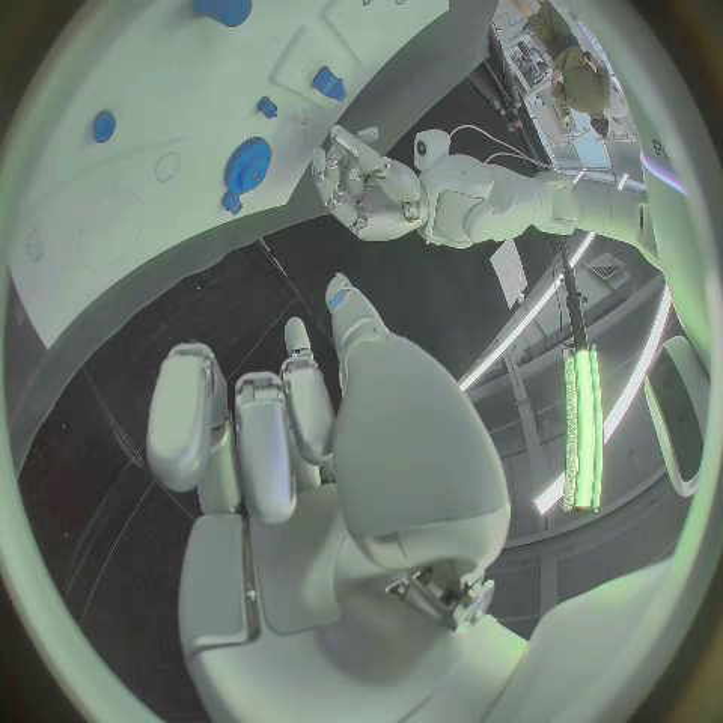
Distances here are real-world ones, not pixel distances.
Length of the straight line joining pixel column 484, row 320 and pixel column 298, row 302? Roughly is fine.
Just about 103 cm.
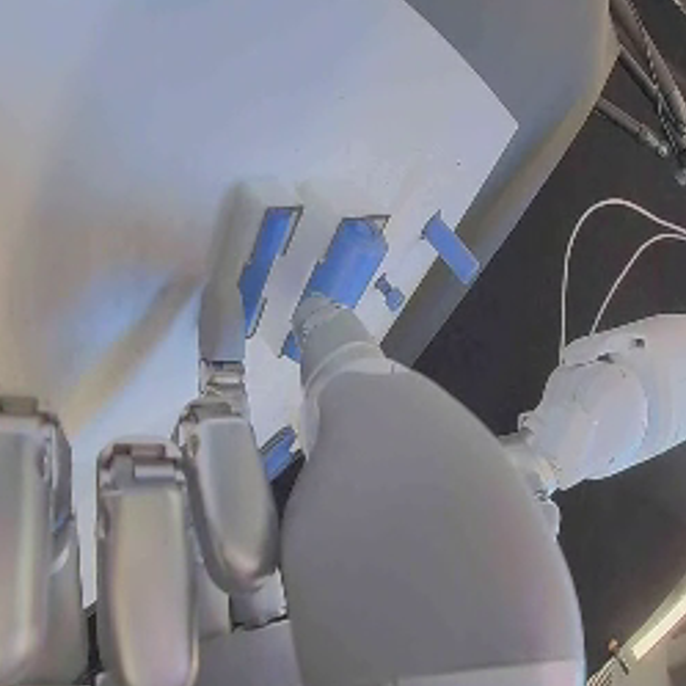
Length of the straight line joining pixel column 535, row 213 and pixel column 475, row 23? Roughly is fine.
Just about 62 cm.
